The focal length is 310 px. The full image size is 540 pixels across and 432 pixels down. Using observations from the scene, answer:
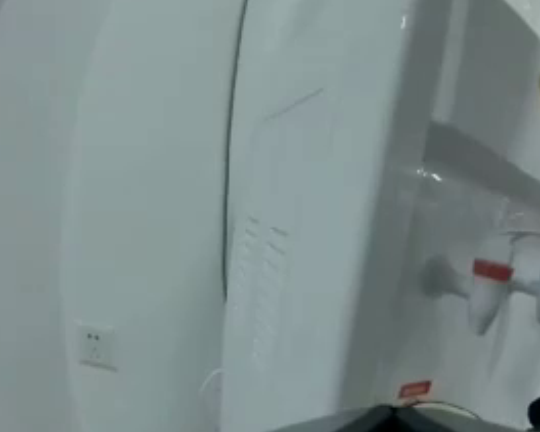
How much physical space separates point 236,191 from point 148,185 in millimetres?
154

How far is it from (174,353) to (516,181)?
1.979 feet

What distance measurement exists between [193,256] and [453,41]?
499mm

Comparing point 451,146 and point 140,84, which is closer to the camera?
point 451,146

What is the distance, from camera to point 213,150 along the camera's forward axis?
53.8 cm

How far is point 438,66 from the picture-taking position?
0.450ft

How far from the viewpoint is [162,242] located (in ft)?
1.83

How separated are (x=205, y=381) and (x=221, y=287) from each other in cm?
19.4

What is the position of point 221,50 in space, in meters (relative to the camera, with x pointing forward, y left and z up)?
(0.530, 0.093, 0.281)

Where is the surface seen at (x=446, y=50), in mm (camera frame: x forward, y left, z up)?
(138, -86, 92)

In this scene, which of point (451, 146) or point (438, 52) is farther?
point (451, 146)

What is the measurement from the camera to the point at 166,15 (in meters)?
0.54

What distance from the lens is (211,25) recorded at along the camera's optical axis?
531 mm

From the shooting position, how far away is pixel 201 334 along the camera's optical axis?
0.56 m

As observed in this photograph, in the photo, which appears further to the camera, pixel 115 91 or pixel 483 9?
pixel 115 91

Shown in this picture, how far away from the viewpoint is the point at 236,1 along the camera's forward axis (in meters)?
0.52

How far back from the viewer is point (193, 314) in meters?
0.56

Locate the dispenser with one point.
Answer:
[418, 144]
